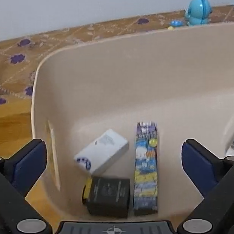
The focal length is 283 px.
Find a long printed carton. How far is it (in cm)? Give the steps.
Location: (146, 166)
Edges: (135, 168), (158, 169)
Size in pixels = √((158 − 135)² + (169 − 168)²) = 23 px
Real size ≈ 2.4 cm
Distance from the camera = focal length × real size ÷ size in pixels = 283 × 2.4 ÷ 23 = 29.5 cm
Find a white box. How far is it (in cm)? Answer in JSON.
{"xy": [101, 155], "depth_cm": 30.8}
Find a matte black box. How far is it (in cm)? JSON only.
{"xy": [108, 195], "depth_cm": 25.1}
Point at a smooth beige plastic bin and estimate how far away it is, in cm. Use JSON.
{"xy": [191, 56], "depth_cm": 34.3}
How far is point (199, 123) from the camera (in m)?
0.355
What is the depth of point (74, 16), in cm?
57.3
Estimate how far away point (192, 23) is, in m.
0.550
